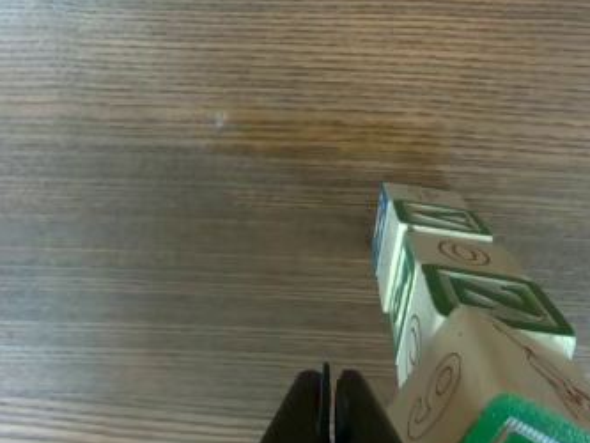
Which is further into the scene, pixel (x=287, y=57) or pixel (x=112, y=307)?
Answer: pixel (x=112, y=307)
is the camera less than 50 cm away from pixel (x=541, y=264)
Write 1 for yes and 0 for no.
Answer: 1
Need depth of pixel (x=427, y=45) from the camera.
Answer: 21 cm
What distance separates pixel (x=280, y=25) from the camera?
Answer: 22 cm
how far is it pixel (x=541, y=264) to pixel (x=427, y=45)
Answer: 10 cm
